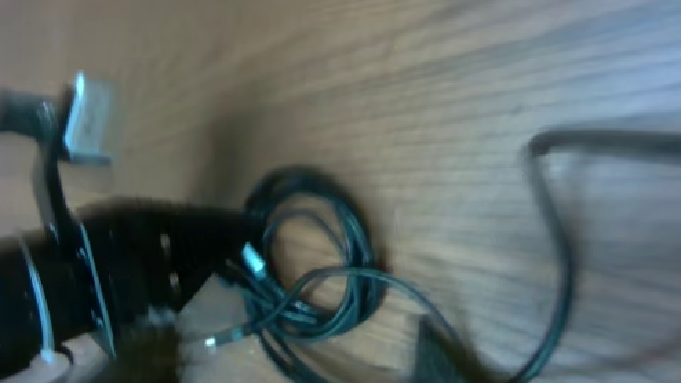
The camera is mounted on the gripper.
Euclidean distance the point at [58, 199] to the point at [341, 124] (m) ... 0.154
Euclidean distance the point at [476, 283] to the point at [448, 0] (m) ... 0.139
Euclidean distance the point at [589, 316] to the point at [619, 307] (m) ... 0.012
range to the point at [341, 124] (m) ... 0.261
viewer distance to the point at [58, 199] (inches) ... 8.2
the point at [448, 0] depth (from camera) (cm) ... 22.3
